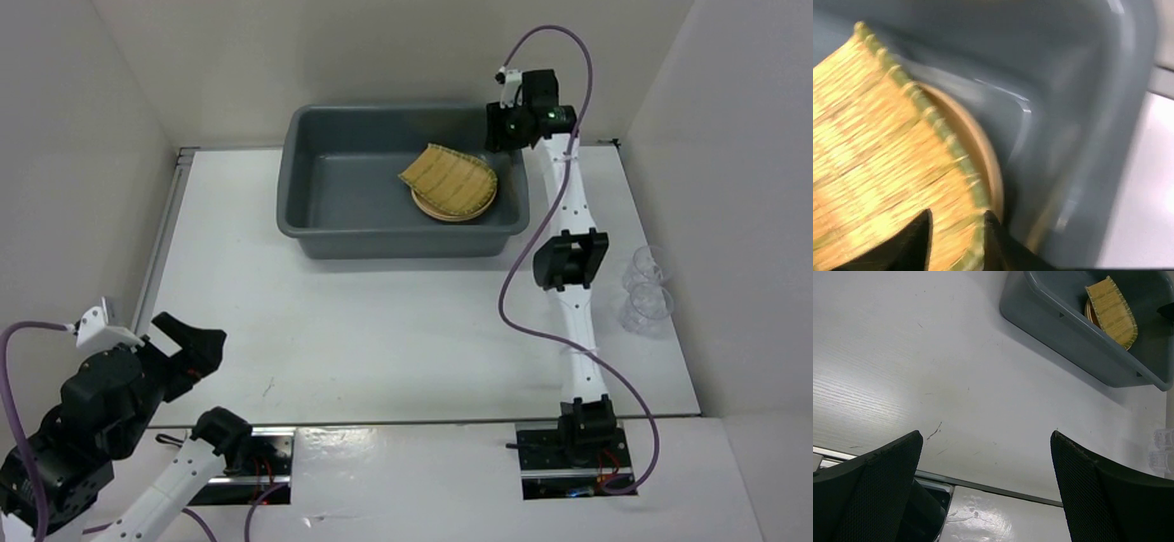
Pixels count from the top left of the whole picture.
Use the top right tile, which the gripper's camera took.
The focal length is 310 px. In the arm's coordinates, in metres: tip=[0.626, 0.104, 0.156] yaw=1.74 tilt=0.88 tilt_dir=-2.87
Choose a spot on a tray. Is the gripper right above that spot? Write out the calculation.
Tray: at (853, 148)
Spot straight below the gripper: (976, 202)
Offset right in the picture: about -0.106 m
Offset up in the picture: about 0.043 m
Picture right, in the arm's axes = (cos(yaw), sin(yaw)) = (cos(1.74), sin(1.74)) = (-0.168, 0.986)
Picture up, in the arm's axes = (-sin(yaw), cos(yaw)) = (-0.986, -0.168)
Move = offset right * picture right + offset up * picture up = -0.106 * (-0.168, 0.986) + 0.043 * (-0.986, -0.168) = (-0.025, -0.112) m
Goal = tip + move = (0.626, 0.104) + (-0.025, -0.112) = (0.601, -0.008) m
Distance to move = sqrt((-0.025)^2 + (-0.112)^2) = 0.115 m
Lined up (within 0.02 m)? 0.115 >= 0.02, so no
